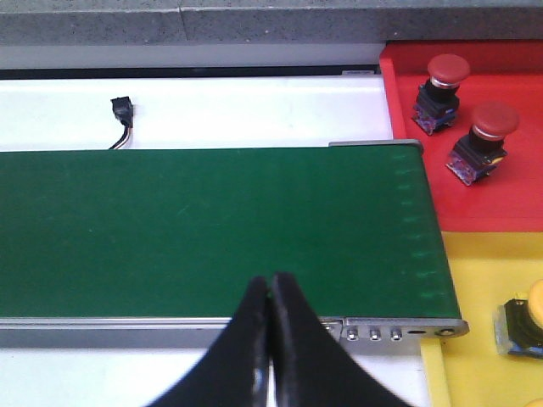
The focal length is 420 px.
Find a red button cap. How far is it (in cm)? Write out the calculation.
Pixel: (450, 68)
Edges: (428, 69), (469, 69)
Apparent size = 469 − 428 = 41 px
Actual size ≈ 3.6 cm
Distance = focal length × actual size / apparent size = 420 × 3.6 / 41 = 36.9 cm
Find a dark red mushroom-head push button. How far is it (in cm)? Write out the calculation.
Pixel: (436, 106)
Edges: (427, 134), (452, 54)
Apparent size = √((452 − 427)² + (134 − 54)²) = 84 px
Actual size ≈ 8.2 cm
Distance = focal length × actual size / apparent size = 420 × 8.2 / 84 = 41.0 cm
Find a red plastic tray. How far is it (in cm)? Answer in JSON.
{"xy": [504, 203], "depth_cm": 39.2}
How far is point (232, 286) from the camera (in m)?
0.291
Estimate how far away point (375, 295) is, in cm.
28.2
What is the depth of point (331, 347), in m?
0.077
